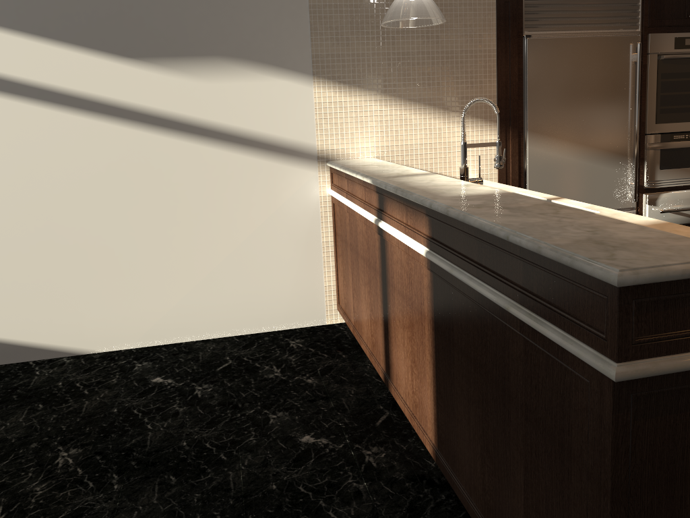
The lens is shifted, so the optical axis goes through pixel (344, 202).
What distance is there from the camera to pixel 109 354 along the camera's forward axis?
12.0ft

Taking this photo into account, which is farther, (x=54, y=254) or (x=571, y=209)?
(x=54, y=254)

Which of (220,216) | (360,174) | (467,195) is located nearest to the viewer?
(467,195)

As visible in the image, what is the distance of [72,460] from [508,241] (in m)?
2.12

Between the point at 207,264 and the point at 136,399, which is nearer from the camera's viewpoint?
the point at 136,399

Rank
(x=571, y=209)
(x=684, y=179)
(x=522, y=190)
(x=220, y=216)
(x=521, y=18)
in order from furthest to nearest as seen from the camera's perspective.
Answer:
(x=684, y=179)
(x=521, y=18)
(x=220, y=216)
(x=522, y=190)
(x=571, y=209)

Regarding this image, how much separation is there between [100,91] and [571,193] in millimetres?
3188

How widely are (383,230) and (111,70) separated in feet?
6.41

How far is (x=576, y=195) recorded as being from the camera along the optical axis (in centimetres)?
425

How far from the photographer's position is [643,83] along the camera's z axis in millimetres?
4242

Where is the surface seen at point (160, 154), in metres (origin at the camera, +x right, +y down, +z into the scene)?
(-1.12, -0.29, 3.61)

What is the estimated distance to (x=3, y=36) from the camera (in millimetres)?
3340

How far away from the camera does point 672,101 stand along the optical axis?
4303 mm

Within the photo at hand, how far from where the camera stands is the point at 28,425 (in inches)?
112

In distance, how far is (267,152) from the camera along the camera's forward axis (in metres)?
3.74

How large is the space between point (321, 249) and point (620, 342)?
2869 mm

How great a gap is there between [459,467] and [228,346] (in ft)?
6.62

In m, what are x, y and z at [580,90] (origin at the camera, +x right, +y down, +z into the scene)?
(1.64, -0.78, 4.14)

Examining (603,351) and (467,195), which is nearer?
(603,351)

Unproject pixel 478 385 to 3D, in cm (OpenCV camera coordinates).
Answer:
(40, 55, 180)

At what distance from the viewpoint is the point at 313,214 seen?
3863 mm

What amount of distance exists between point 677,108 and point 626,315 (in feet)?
12.6

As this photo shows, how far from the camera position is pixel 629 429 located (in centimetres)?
116
